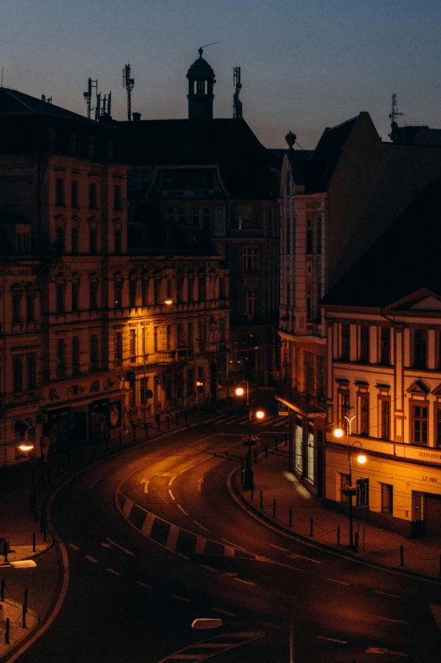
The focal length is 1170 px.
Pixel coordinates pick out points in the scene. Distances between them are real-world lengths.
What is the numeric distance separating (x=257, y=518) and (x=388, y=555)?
355 inches

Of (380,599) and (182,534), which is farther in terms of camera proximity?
(182,534)

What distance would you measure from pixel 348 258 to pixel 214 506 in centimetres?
1591

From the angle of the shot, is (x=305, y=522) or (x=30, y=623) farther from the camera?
(x=305, y=522)

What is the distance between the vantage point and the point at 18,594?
45.6 meters

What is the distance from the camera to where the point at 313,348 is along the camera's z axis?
222 ft

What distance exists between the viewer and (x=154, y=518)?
59.2 metres

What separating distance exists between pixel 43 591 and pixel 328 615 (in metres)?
11.3

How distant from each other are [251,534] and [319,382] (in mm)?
12754

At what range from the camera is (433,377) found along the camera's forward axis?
57.0m

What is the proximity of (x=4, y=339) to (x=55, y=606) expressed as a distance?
33554mm

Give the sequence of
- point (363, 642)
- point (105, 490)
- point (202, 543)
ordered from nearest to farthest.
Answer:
point (363, 642), point (202, 543), point (105, 490)

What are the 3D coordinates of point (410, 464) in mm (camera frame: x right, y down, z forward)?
(9334, 6563, 57750)

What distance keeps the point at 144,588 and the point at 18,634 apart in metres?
6.99

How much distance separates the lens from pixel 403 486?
5812cm

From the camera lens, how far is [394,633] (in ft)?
133

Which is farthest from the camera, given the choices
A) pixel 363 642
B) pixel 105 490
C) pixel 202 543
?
pixel 105 490

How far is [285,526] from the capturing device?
57906mm

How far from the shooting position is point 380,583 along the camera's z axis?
157 ft

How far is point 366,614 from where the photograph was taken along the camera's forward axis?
141ft

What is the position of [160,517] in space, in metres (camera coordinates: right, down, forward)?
(-3.05, 9.47, 59.50)

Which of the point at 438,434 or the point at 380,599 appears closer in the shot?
the point at 380,599

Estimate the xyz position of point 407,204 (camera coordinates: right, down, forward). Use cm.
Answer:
(1088, -741, 6825)
